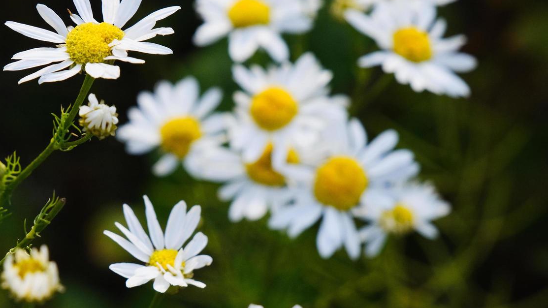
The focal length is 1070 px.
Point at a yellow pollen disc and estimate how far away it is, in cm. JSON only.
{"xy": [91, 42], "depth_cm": 21.0}
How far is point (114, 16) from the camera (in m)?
0.22
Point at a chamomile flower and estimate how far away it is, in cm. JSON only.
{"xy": [90, 38], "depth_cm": 21.0}
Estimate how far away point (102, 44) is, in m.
0.21
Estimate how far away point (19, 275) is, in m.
0.22
